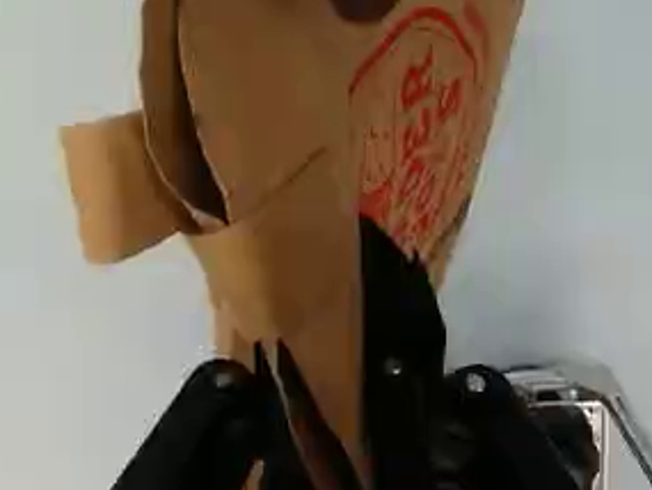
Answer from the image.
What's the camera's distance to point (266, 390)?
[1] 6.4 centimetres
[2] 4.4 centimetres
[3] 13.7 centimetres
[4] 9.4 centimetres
[3] 13.7 centimetres
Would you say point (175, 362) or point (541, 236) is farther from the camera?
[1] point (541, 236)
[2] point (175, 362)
[2] point (175, 362)
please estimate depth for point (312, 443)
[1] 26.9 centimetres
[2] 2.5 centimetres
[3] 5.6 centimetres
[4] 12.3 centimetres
[4] 12.3 centimetres
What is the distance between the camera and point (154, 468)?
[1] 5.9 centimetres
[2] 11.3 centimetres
[2] 11.3 centimetres
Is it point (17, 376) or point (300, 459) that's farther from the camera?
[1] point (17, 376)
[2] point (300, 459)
[1] point (17, 376)
